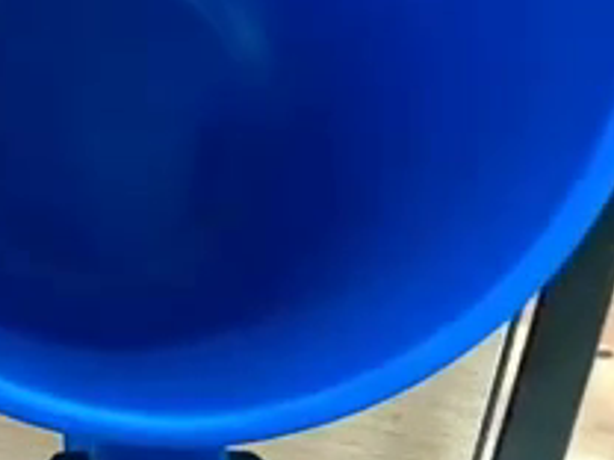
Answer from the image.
Prompt: Of the point at (x=140, y=396) and the blue mug at (x=160, y=69), which is a longer way from the camera?
A: the blue mug at (x=160, y=69)
B: the point at (x=140, y=396)
Response: A

Prompt: Okay, how far behind the point at (x=364, y=364) does the point at (x=323, y=319) sit?
A: 1.3 centimetres
B: 0.7 centimetres
C: 2.5 centimetres
D: 0.4 centimetres
Response: C

Prompt: Check if the point at (x=311, y=193) is closer to camera than the point at (x=355, y=308).
A: Yes
B: No
Response: B

Prompt: Distance from camera: which is greater, the point at (x=107, y=122) or the point at (x=367, y=343)?
A: the point at (x=107, y=122)
B: the point at (x=367, y=343)
Response: A

Prompt: I want to know how far the blue mug at (x=160, y=69) is from the point at (x=364, y=364).
A: 40.9 centimetres
B: 19.7 centimetres
C: 9.5 centimetres
Response: C

Prompt: What distance is there between the point at (x=311, y=193) and the point at (x=107, y=122)?
A: 4.0 centimetres
B: 15.6 centimetres
C: 7.9 centimetres
D: 31.0 centimetres
Response: A

